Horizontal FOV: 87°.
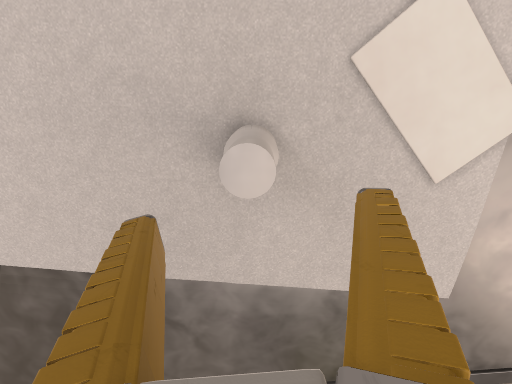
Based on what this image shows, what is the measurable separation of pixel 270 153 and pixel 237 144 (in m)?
0.034

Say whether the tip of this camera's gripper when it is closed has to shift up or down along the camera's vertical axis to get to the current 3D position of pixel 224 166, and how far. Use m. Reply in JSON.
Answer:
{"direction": "up", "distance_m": 0.043}

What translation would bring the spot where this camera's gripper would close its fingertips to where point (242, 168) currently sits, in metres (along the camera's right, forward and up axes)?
(-0.013, 0.087, 0.041)

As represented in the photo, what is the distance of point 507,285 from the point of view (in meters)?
0.448

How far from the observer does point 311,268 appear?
0.447 m

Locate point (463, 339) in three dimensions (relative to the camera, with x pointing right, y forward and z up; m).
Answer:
(0.375, 0.487, -0.267)

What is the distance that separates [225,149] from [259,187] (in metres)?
0.094

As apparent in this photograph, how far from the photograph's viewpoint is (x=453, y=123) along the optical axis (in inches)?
14.29

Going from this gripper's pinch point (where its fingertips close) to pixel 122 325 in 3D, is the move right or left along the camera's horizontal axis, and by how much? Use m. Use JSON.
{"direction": "left", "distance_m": 0.039}

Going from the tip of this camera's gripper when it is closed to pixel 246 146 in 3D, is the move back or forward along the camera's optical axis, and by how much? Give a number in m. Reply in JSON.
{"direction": "forward", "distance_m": 0.087}

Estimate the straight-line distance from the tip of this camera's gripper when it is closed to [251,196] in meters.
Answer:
0.104

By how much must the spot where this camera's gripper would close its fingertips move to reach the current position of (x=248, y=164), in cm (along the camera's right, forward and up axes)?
(-0.7, 8.7, 4.5)

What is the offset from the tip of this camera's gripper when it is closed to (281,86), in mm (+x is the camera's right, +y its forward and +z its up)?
(34, 192, 159)

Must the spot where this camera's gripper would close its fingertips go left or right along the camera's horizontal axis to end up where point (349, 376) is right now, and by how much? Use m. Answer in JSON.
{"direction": "right", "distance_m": 0.018}

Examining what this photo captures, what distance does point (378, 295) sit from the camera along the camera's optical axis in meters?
0.074

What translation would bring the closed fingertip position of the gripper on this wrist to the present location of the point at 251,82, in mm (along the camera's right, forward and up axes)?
(-6, 191, 164)

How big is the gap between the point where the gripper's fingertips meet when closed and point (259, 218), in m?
0.254

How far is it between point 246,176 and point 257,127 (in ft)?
0.360

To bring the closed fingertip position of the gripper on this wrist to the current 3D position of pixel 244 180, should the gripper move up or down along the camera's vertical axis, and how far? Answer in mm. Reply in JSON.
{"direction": "up", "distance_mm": 30}

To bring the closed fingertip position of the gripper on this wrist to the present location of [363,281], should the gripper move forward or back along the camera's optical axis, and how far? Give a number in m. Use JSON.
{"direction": "back", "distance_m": 0.085}
